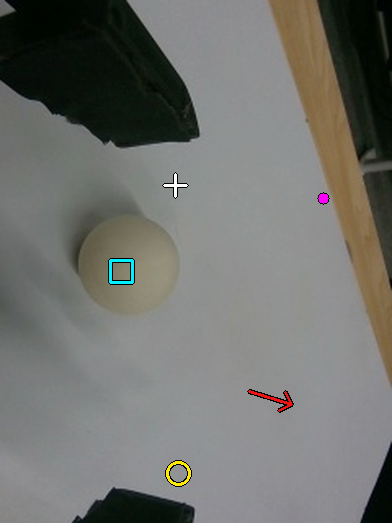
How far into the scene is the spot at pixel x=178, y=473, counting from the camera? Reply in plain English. 19.4 centimeters from the camera.
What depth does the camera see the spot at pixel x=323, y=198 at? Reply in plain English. About 28.4 centimeters.
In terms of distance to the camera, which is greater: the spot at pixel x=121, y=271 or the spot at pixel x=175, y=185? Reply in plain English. The spot at pixel x=175, y=185 is farther.
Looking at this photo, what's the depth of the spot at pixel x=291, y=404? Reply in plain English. 26.9 centimeters from the camera.
